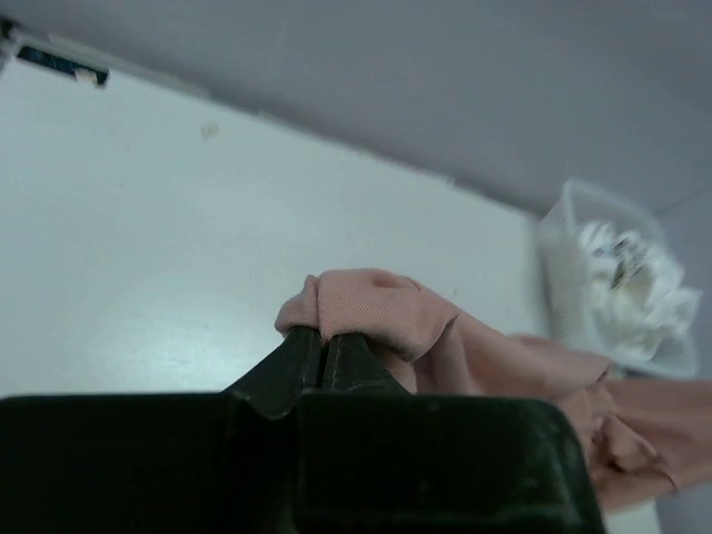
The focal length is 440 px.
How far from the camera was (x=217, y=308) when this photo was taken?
56.2 cm

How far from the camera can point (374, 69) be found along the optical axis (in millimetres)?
638

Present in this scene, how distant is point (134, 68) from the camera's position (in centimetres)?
64.8

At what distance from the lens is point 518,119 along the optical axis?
702 millimetres

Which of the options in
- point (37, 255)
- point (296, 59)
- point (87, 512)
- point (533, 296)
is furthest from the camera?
point (533, 296)

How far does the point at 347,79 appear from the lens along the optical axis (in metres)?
0.657

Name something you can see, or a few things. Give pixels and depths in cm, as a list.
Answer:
- pink cloth (373, 310): 12.8 cm

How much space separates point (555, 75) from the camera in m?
0.625

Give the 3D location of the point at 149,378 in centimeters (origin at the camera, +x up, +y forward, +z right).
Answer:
(-12.4, 50.0, -22.8)

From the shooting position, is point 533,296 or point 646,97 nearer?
point 646,97

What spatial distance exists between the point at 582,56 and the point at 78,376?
2.470 ft

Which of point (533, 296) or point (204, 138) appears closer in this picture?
point (204, 138)

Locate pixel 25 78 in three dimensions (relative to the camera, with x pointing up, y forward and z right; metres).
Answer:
(0.256, 0.574, -0.429)

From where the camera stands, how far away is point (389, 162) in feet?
2.587

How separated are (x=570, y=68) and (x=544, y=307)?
16.03 inches

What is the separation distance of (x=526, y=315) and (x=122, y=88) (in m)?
0.748

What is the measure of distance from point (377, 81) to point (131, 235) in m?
0.414

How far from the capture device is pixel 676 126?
0.692m
